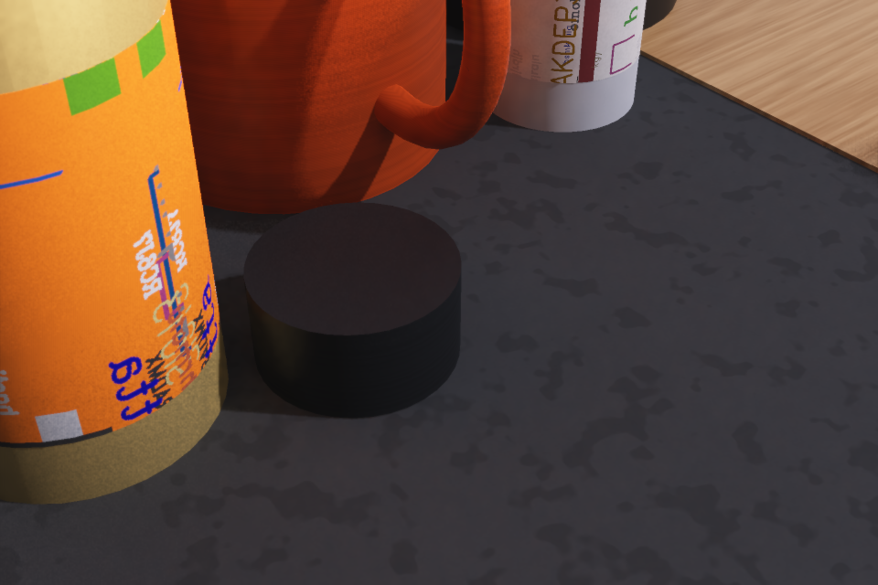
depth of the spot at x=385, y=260 It's 23.0 cm away.
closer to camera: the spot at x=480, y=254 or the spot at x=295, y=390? That would be the spot at x=295, y=390.
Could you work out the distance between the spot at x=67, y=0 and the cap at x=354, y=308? About 8.3 cm, straight-line.
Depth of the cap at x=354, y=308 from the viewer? Somewhere near 21.9 cm.
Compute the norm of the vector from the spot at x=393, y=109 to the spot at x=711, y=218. roughly 8.2 cm
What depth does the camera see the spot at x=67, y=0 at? Approximately 15.7 cm.
